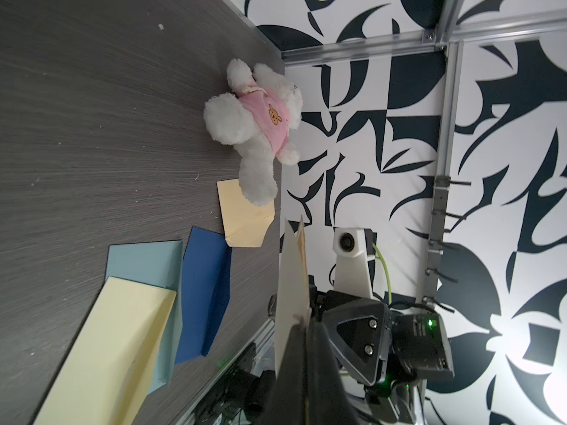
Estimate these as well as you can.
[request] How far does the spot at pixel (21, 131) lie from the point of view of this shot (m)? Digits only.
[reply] 0.244
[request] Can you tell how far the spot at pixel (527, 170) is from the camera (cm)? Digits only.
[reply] 51.5
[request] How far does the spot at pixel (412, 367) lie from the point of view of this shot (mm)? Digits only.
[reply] 275
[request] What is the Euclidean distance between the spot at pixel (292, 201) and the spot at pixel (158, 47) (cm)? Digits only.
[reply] 53.8
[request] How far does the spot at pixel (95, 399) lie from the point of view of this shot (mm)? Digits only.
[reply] 327
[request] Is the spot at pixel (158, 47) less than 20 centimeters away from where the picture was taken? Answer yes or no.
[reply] no
